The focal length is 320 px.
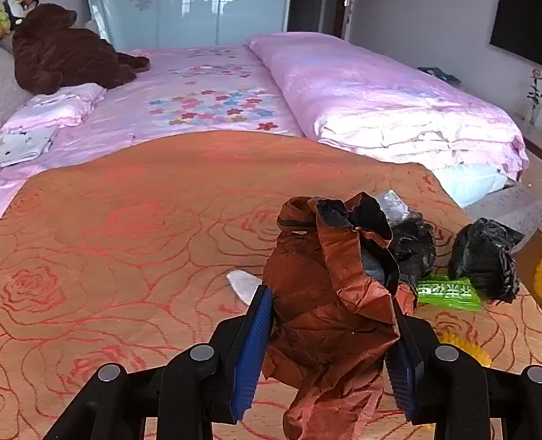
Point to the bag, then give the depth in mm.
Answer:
(332, 316), 97 mm

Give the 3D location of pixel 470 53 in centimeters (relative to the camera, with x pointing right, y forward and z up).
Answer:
(155.6, 192.6, 137.3)

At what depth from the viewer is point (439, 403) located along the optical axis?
2.29 inches

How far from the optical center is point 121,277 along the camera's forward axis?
0.254m

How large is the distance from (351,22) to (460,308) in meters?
4.466

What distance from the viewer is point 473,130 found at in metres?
0.784

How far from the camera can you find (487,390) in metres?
0.053

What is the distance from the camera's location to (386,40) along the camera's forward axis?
302.0 cm

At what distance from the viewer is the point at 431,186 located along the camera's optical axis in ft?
1.320

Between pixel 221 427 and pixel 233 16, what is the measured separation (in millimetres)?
3731

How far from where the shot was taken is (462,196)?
0.859 m

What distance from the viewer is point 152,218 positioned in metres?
0.318

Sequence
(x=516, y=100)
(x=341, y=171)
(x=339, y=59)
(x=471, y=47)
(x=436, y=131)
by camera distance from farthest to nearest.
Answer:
1. (x=471, y=47)
2. (x=516, y=100)
3. (x=339, y=59)
4. (x=436, y=131)
5. (x=341, y=171)

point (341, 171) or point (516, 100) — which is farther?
point (516, 100)

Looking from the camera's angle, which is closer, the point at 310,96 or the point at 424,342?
the point at 424,342

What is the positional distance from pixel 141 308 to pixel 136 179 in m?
0.198

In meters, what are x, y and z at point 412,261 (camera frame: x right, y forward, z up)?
(0.110, 0.230, -0.033)

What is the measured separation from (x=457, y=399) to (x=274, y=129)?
0.852 meters
